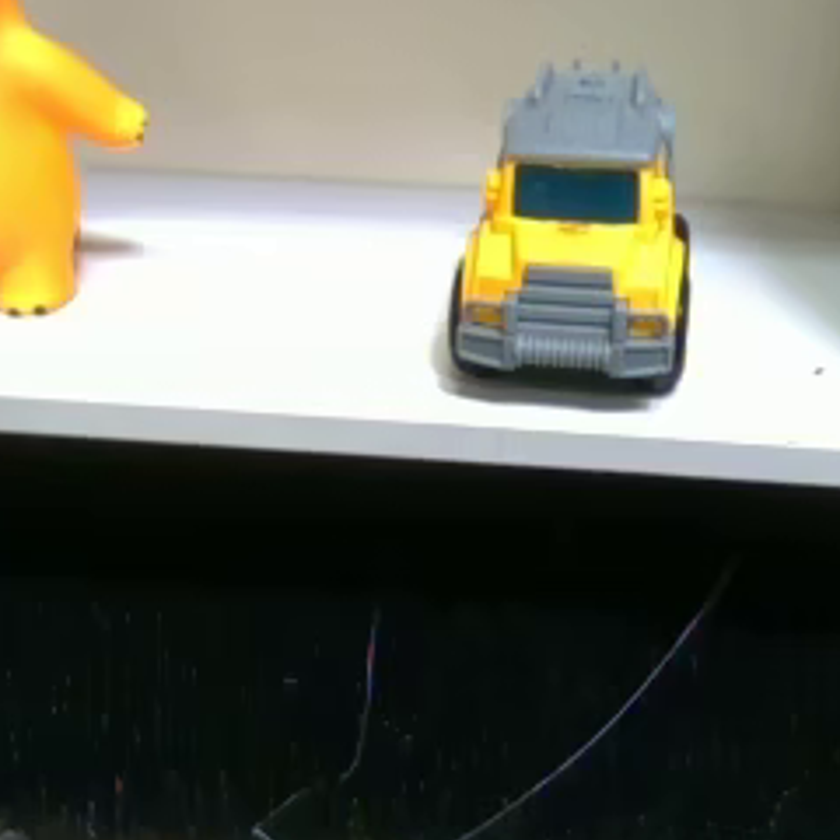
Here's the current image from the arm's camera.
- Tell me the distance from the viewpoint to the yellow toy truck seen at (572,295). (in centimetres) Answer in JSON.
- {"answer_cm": 28.2}
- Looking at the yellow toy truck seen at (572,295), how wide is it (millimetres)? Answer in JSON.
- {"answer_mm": 53}
